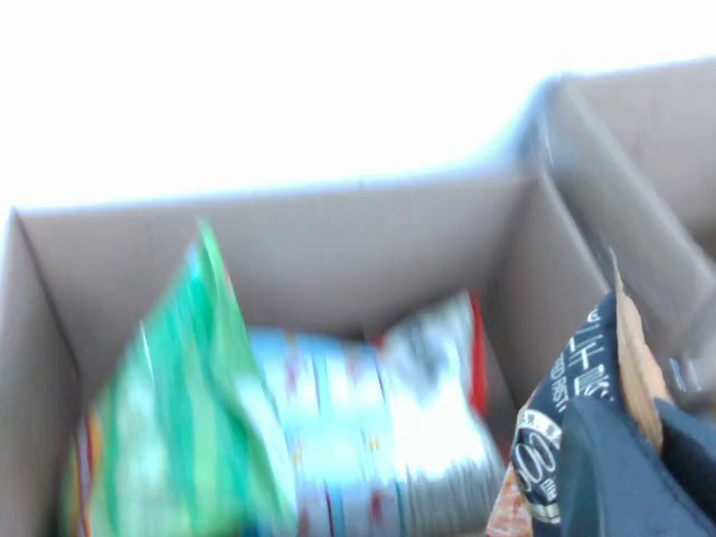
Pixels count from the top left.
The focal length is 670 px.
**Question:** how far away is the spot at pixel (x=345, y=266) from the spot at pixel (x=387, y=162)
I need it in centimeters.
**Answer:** 8.3cm

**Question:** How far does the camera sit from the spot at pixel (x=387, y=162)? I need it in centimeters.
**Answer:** 45.9cm

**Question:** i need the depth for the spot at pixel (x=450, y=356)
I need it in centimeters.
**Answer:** 44.2cm

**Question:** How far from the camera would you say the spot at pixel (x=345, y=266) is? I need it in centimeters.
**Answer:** 42.7cm

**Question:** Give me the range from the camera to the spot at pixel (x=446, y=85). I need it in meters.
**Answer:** 0.426m

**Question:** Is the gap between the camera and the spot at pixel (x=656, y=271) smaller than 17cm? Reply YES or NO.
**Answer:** NO

